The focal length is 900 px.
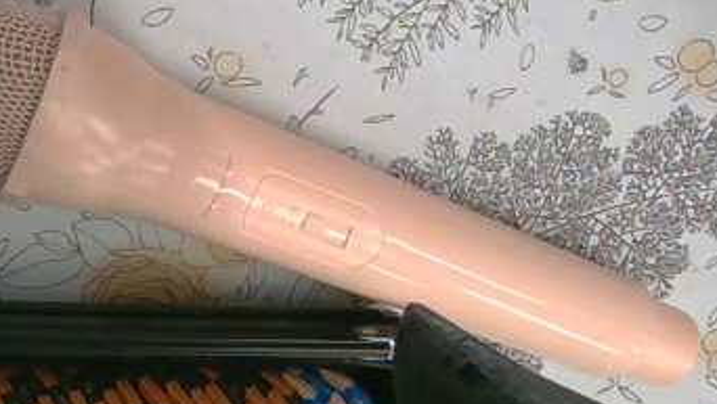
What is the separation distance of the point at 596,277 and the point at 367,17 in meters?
0.10

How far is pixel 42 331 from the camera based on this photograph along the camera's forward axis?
0.22 metres

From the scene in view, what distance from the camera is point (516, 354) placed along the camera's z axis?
291mm

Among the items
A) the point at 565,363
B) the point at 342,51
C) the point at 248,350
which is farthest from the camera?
the point at 565,363

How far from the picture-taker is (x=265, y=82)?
25.1 centimetres

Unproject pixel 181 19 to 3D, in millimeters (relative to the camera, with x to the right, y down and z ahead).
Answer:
(-48, -49, 240)

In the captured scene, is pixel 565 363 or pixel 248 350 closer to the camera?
pixel 248 350

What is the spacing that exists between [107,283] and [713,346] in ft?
0.66

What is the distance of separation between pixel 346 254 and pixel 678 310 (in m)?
0.11

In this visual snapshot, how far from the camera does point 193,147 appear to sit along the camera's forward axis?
21.2 cm

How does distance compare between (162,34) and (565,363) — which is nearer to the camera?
(162,34)

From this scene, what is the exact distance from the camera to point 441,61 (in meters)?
0.27

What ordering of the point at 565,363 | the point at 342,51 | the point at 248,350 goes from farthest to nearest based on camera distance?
the point at 565,363 → the point at 342,51 → the point at 248,350

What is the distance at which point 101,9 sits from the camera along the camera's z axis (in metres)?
0.23

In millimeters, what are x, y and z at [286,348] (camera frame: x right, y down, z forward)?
(-20, 38, 237)

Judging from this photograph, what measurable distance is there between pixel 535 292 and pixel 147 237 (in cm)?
10.9

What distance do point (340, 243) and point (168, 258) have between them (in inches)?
2.21

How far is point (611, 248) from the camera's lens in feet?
0.98

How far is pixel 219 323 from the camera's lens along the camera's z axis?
0.24 meters

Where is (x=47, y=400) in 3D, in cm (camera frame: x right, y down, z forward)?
(-7.9, 5.1, 22.0)

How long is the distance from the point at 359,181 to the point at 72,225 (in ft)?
0.27

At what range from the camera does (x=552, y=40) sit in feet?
0.90
